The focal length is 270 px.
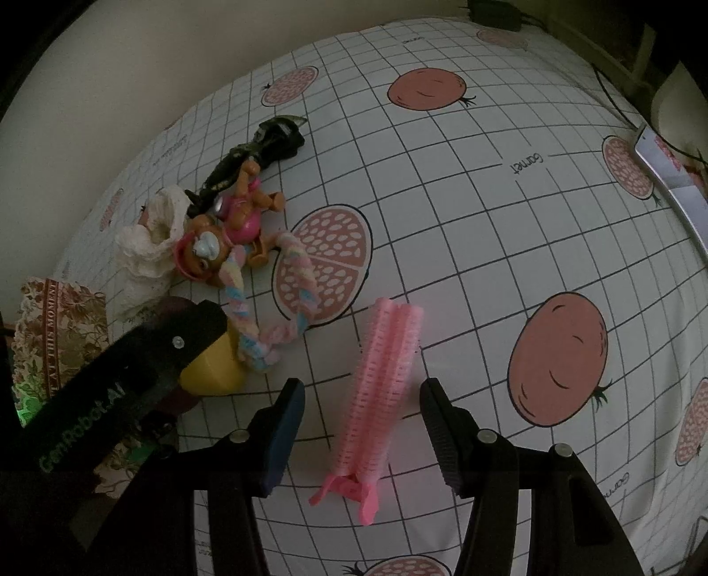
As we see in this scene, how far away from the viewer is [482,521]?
0.140 ft

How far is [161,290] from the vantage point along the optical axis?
164 mm

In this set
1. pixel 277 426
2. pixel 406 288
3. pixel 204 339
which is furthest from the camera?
pixel 406 288

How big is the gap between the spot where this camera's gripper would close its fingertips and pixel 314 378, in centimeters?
2.6

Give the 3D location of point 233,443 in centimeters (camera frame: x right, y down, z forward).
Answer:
(-4.0, 4.2, 7.1)

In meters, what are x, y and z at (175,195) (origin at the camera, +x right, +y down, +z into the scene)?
(-0.128, -0.079, 0.143)

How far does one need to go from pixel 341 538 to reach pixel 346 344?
0.119m

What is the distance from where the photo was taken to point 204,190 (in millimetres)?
154

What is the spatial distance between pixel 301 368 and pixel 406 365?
0.060 m

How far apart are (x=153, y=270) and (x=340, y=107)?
0.186 metres

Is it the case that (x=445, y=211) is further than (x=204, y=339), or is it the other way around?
(x=445, y=211)

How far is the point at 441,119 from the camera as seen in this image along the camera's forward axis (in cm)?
14.9

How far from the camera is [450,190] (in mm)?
139

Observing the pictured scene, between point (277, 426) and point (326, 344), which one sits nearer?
point (277, 426)

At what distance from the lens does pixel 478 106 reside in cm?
14.5

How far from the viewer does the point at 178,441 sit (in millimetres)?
153

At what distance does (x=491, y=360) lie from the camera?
119 millimetres

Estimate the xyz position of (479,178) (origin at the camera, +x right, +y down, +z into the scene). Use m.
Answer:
(0.071, -0.078, 0.136)

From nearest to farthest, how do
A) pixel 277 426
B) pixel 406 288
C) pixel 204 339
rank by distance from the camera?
pixel 277 426, pixel 204 339, pixel 406 288

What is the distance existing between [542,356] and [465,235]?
75 millimetres

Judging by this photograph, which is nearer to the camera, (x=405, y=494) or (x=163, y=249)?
(x=405, y=494)

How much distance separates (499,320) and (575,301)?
0.048m

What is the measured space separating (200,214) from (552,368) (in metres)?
0.233

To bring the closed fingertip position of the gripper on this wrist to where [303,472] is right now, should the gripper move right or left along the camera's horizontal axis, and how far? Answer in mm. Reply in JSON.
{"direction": "left", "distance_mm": 32}

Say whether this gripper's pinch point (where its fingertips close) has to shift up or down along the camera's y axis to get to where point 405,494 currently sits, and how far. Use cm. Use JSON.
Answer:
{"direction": "down", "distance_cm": 5.9}

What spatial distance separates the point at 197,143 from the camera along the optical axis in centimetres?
21.4

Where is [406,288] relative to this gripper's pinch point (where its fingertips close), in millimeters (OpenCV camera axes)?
(23, -47, 6)
